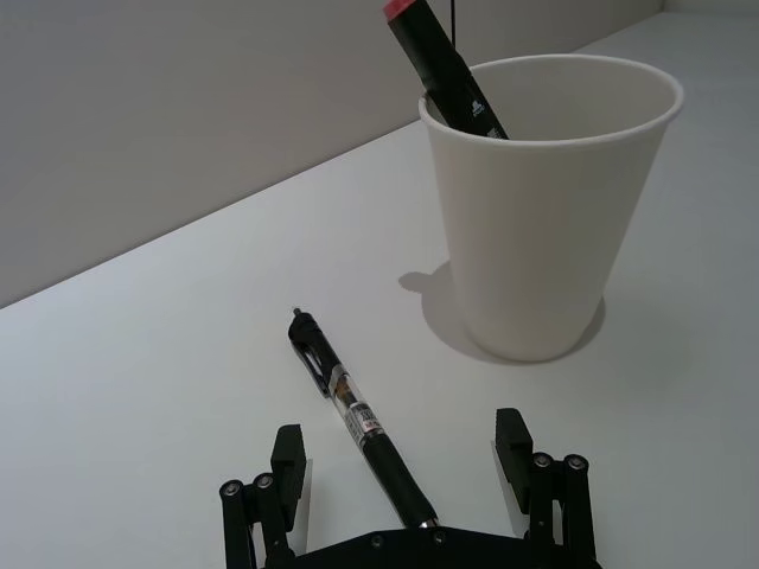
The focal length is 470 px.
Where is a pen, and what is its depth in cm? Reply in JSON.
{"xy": [415, 510], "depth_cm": 18.0}
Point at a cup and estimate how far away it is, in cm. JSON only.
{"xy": [539, 204], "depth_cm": 16.4}
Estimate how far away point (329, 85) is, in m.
0.377
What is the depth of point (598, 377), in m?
0.230
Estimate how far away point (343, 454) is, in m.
0.217
